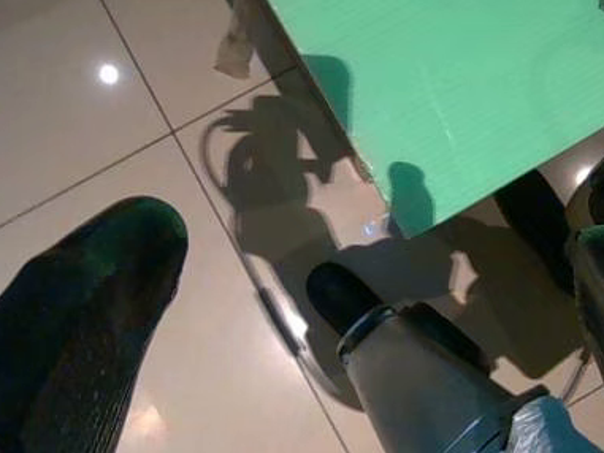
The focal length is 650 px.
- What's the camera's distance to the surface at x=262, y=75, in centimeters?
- roughly 76.9 centimeters
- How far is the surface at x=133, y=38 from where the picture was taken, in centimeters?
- roughly 76.9 centimeters
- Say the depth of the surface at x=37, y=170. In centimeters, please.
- roughly 76.4 centimeters
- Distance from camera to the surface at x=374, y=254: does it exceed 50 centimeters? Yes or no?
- yes
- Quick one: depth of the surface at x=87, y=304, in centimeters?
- roughly 7.3 centimeters
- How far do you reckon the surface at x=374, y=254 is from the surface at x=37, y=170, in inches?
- roughly 16.1 inches
